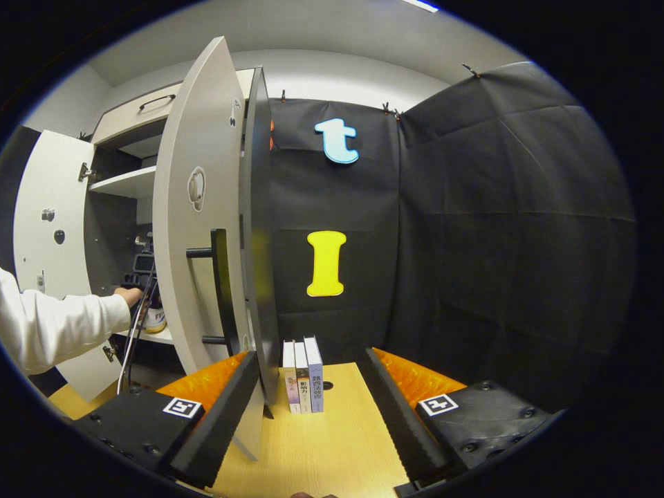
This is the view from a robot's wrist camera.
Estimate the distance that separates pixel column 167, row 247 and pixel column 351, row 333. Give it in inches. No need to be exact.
42 in

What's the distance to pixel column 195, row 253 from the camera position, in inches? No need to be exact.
7 in

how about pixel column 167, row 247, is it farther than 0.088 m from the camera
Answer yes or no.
yes

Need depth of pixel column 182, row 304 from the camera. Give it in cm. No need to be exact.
15 cm

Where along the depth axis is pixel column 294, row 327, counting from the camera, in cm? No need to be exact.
99 cm

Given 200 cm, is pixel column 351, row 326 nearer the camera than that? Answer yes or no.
yes

